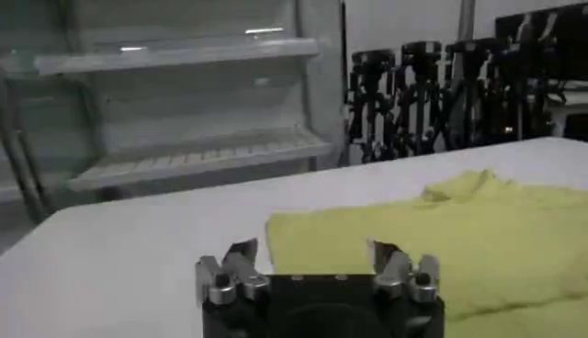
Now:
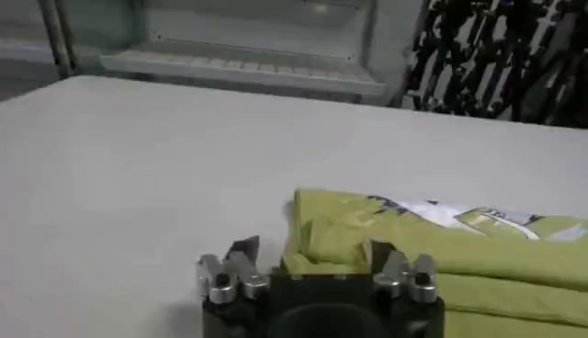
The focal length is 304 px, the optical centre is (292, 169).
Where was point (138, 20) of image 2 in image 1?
[96, 137]
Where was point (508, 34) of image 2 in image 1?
[417, 78]
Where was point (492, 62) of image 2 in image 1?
[413, 102]
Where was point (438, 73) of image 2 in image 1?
[373, 121]
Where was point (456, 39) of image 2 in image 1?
[378, 91]
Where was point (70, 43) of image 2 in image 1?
[37, 175]
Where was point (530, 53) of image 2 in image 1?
[440, 88]
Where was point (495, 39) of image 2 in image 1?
[409, 85]
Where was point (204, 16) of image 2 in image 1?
[158, 120]
